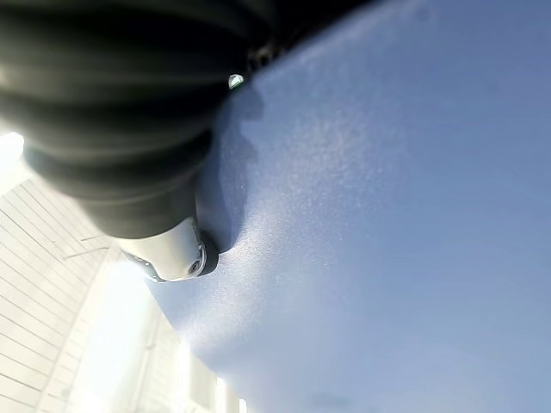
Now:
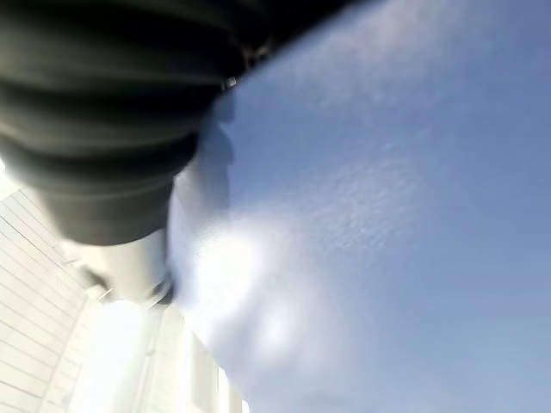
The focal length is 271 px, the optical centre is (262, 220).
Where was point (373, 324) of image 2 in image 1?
[409, 348]
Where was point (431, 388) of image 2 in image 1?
[452, 398]
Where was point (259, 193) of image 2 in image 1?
[324, 242]
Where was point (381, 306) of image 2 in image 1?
[419, 335]
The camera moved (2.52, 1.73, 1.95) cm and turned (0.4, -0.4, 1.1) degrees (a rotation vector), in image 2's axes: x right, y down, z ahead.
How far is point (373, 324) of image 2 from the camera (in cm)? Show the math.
In image 1: (409, 348)
Lens distortion: small
With the camera's turn undone = (409, 348) rotated by (-0.4, 0.4, -1.1) degrees = (414, 348)
Shift in x = 414 − 373 = 41 px
Pixels from centre = 414 − 262 = 152 px
Depth = (focal length × move right − pixels from centre × move ahead) ÷ shift = (271 × 2.52 − 152 × 1.95) ÷ 41 = (682.92 − 296.4) ÷ 41 = 386.52 ÷ 41 = 9.4 cm
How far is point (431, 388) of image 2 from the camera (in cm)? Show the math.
In image 1: (452, 398)
Lens distortion: small
With the camera's turn undone = (452, 398) rotated by (-0.4, 0.4, -1.1) degrees = (459, 398)
Shift in x = 459 − 431 = 28 px
Pixels from centre = 459 − 262 = 197 px
Depth = (focal length × move right − pixels from centre × move ahead) ÷ shift = (271 × 2.52 − 197 × 1.95) ÷ 28 = (682.92 − 384.15) ÷ 28 = 298.77 ÷ 28 = 10.7 cm
